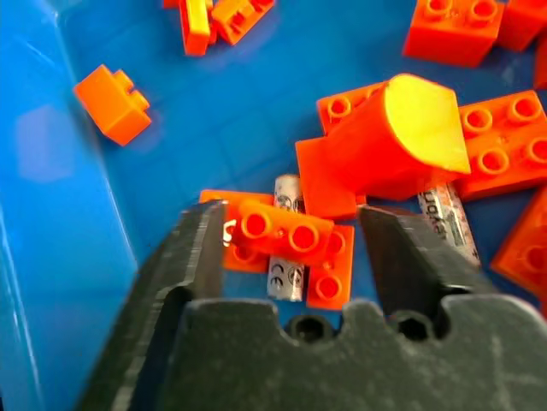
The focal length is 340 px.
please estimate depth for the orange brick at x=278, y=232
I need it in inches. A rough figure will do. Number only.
5
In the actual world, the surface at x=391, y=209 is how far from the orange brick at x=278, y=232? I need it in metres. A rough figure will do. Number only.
0.04
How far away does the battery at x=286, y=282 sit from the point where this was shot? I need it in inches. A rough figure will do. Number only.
5
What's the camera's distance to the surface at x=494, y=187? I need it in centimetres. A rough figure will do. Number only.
11
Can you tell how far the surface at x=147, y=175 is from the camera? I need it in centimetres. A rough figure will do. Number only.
16
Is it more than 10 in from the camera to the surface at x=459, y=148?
No.
